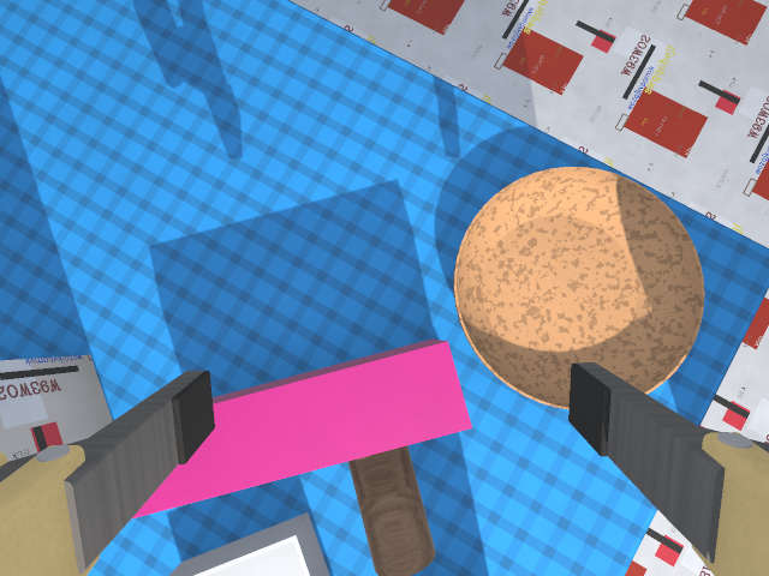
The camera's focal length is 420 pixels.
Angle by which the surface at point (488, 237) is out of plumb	55 degrees
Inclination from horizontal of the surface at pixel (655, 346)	47 degrees
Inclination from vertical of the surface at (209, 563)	0 degrees
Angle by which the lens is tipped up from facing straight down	7 degrees
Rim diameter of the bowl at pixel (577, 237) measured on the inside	0.115 metres
